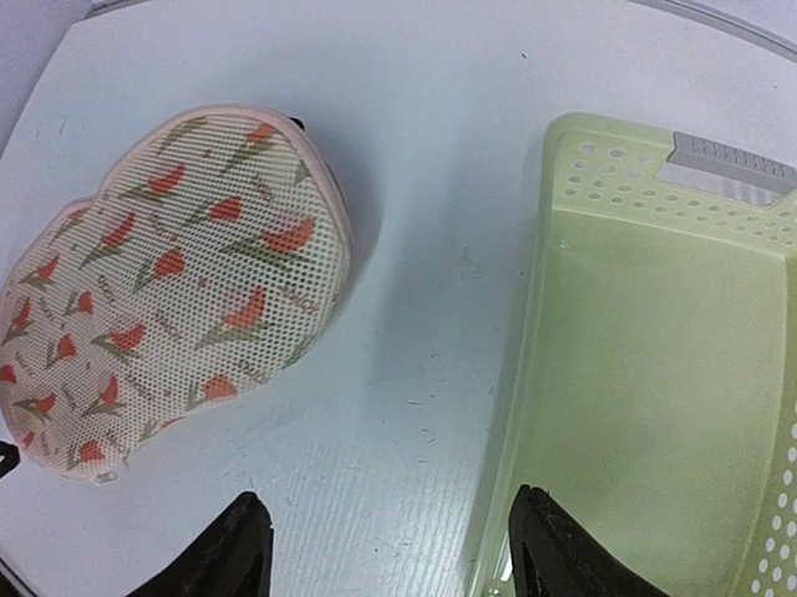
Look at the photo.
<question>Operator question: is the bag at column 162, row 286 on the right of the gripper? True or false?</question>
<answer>False.</answer>
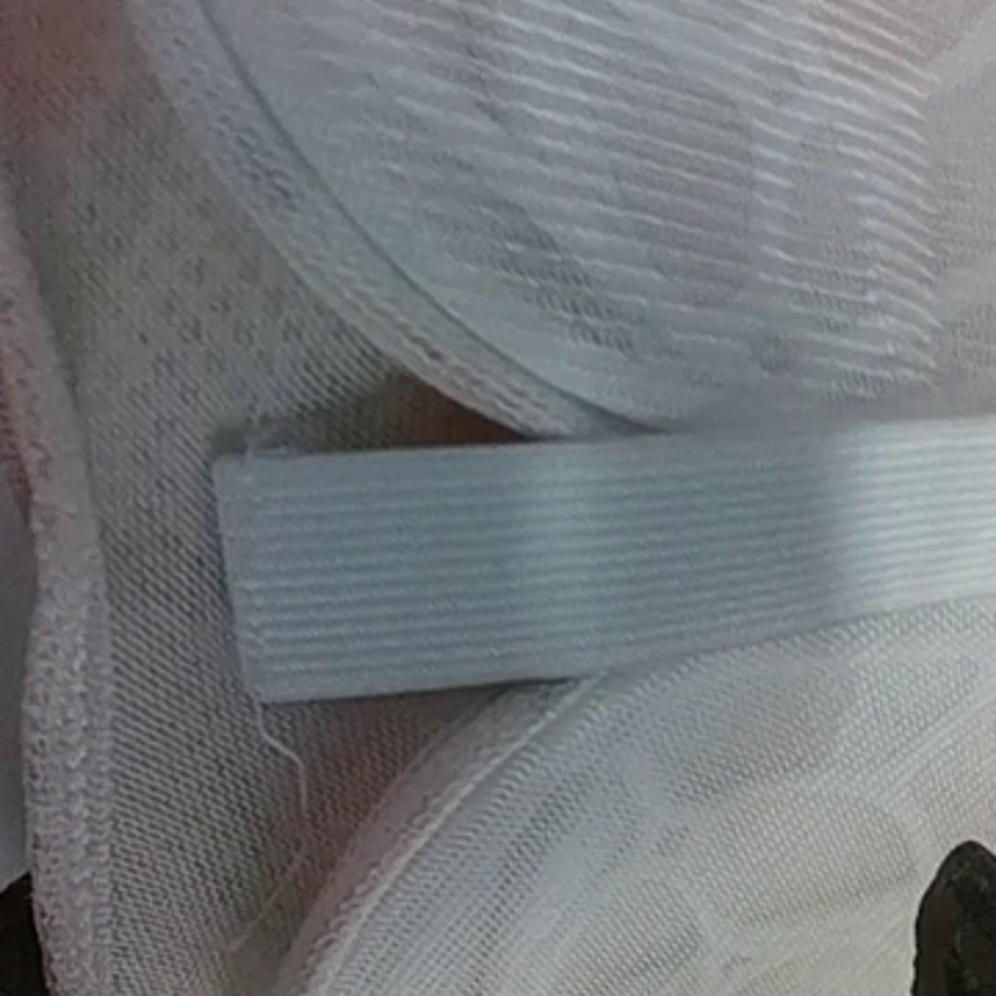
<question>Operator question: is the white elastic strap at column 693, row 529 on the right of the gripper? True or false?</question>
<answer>True.</answer>
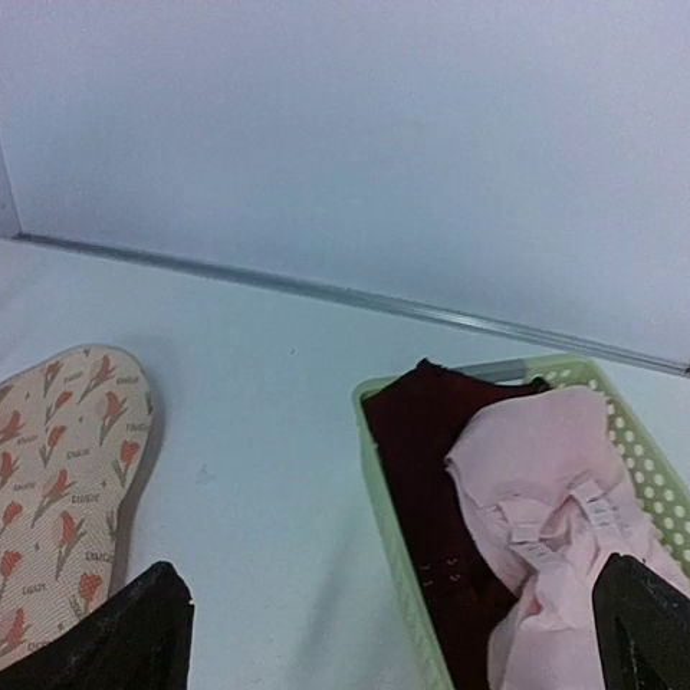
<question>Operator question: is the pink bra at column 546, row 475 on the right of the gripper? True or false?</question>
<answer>True.</answer>
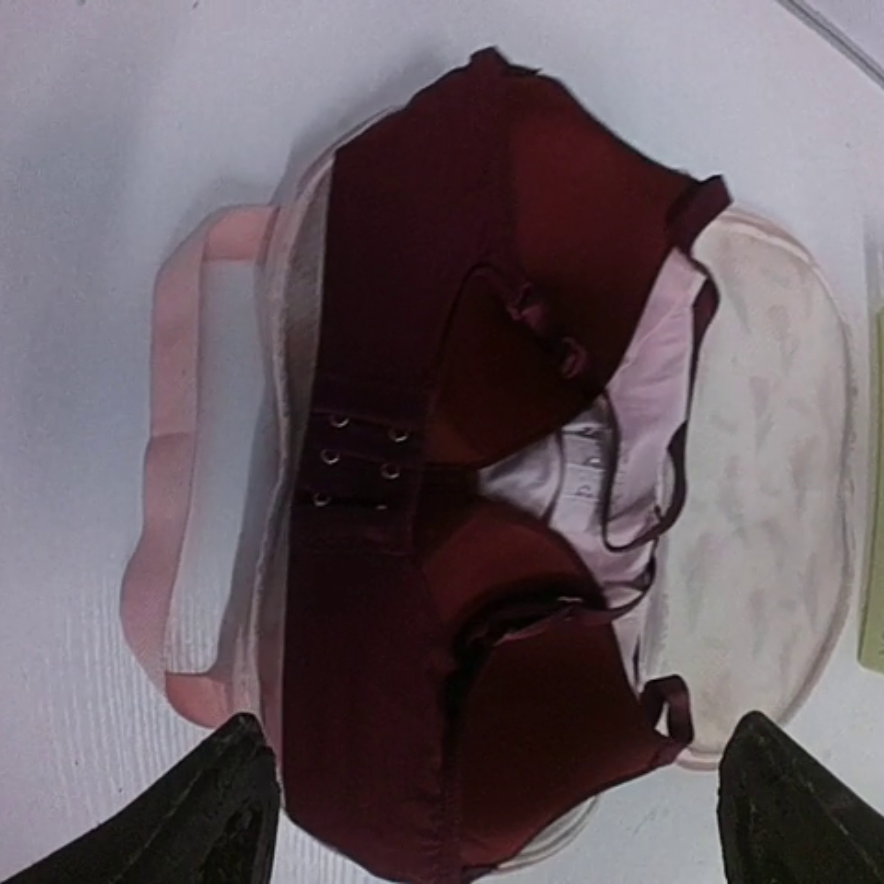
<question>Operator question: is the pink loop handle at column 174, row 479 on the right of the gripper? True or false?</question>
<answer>False.</answer>
